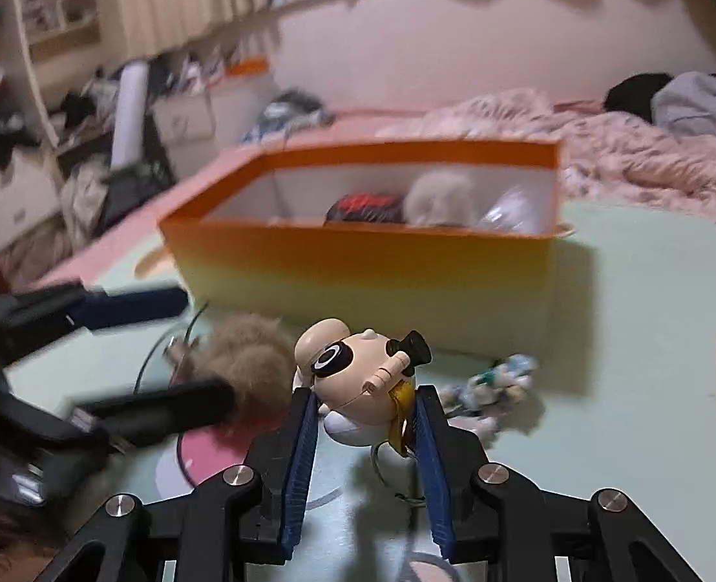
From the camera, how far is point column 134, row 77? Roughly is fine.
145 cm
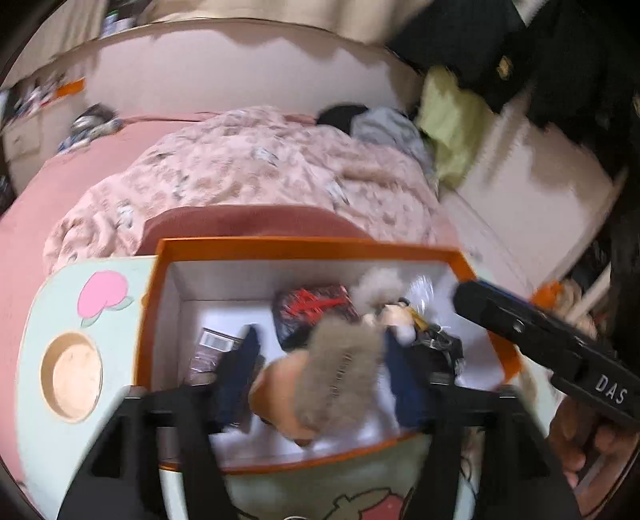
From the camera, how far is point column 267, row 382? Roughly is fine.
13 cm
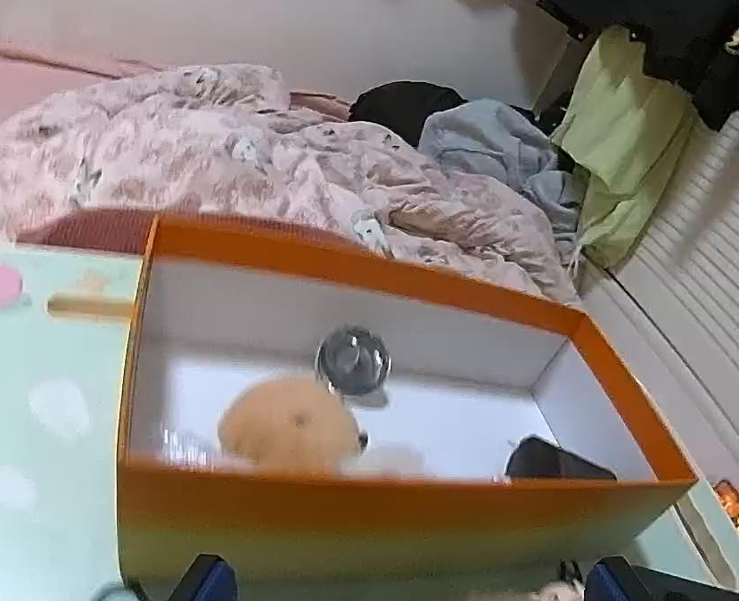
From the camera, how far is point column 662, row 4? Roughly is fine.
80 cm
